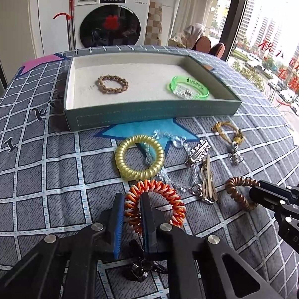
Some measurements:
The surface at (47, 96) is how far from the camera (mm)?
213 mm or so.
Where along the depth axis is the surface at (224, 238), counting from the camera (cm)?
Close to 12.9 cm.
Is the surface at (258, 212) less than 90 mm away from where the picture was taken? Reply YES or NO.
NO
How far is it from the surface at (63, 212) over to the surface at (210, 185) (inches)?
About 6.1 in.
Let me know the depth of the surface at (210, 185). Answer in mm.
About 160 mm.
